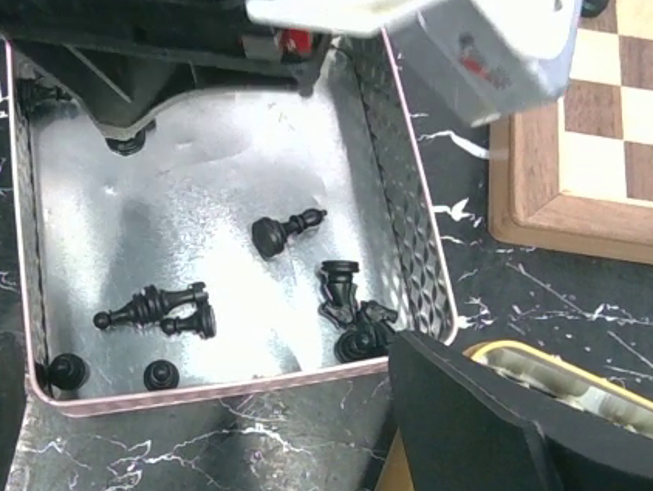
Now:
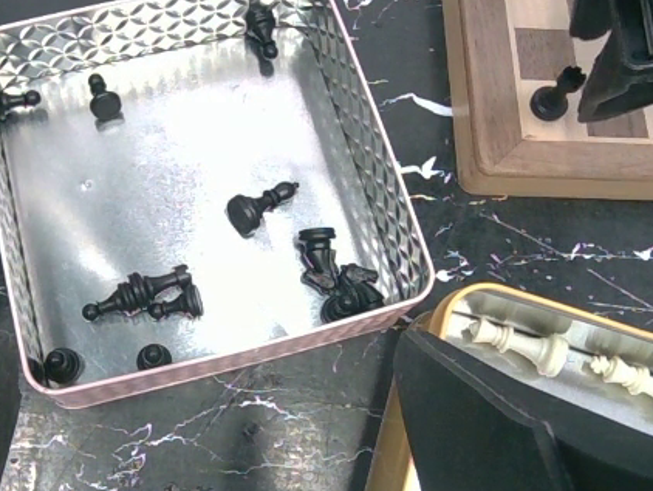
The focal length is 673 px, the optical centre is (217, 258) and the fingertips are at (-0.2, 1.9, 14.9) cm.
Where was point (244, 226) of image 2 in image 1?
[267, 250]
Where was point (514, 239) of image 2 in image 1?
[538, 292]
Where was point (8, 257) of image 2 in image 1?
[25, 254]
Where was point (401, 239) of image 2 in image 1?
[426, 282]
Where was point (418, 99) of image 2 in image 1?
[456, 138]
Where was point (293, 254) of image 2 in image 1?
[313, 284]
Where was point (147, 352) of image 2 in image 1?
[155, 368]
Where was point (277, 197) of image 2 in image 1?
[304, 223]
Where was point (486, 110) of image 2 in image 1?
[526, 159]
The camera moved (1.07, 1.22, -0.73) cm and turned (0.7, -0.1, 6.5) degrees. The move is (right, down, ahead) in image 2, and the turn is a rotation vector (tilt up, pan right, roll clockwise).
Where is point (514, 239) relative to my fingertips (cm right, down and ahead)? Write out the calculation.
Same point in image 1: (538, 292)
Lens distortion: small
Without the rotation = (538, 292) rotated by (-0.7, 0.1, -6.5) degrees = (542, 264)
Parallax in x = 542 - 514 = 28 px
Pixels from centre = 542 - 217 = 325 px
Depth = (focal length * move right - pixels from centre * move ahead) / parallax = (673 * 1.07 - 325 * (-0.73)) / 28 = (720.11 - (-237.25)) / 28 = 957.36 / 28 = 34.2 cm
Right of the camera = (x - centre x) * depth / focal length = (514 - 217) * 34.2 / 673 = 15.1 cm
Down from the camera = (y - centre y) * depth / focal length = (239 - 258) * 34.2 / 673 = -1.0 cm
Offset = (right, down, depth) - fingertips = (15.1, -1.0, 34.2) - (-0.2, 1.9, 14.9) = (15.3, -2.9, 19.3) cm
Between the fingers? no
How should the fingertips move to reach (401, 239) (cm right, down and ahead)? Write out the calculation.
Same point in image 1: (426, 282)
Lens distortion: small
Without the rotation = (426, 282) rotated by (-0.7, 0.1, -6.5) degrees = (429, 266)
Parallax in x = 429 - 401 = 28 px
Pixels from centre = 429 - 217 = 212 px
Depth = (focal length * move right - pixels from centre * move ahead) / parallax = (673 * 1.07 - 212 * (-0.73)) / 28 = (720.11 - (-154.76)) / 28 = 874.87 / 28 = 31.2 cm
Right of the camera = (x - centre x) * depth / focal length = (401 - 217) * 31.2 / 673 = 8.5 cm
Down from the camera = (y - centre y) * depth / focal length = (239 - 258) * 31.2 / 673 = -0.9 cm
Offset = (right, down, depth) - fingertips = (8.5, -0.9, 31.2) - (-0.2, 1.9, 14.9) = (8.7, -2.8, 16.3) cm
Between the fingers? no
